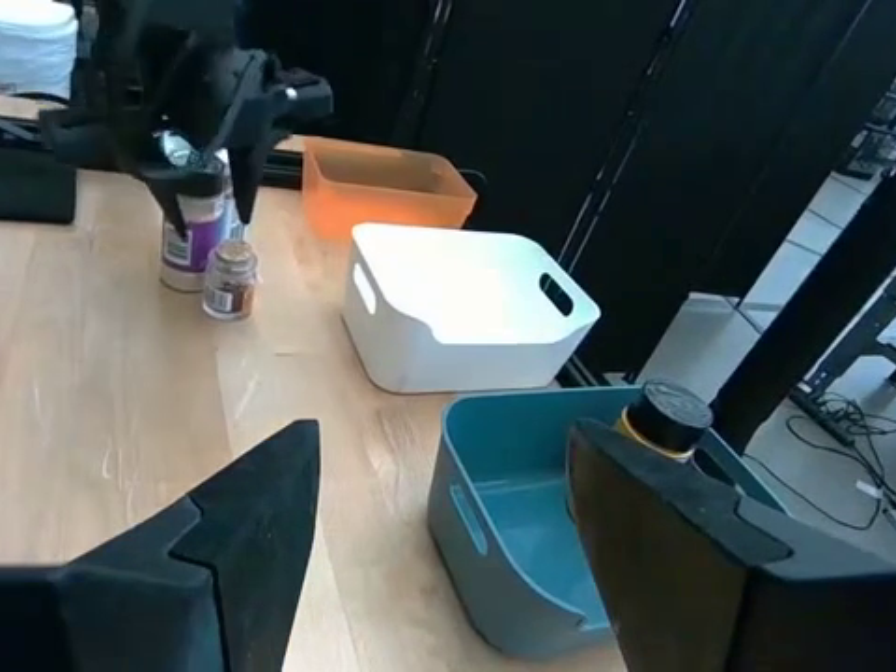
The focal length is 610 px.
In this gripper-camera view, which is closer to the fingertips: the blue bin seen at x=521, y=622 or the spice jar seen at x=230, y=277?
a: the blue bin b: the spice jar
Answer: a
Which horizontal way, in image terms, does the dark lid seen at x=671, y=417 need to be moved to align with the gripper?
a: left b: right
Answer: a
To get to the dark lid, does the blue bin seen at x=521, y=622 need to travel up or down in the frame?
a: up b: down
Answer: a
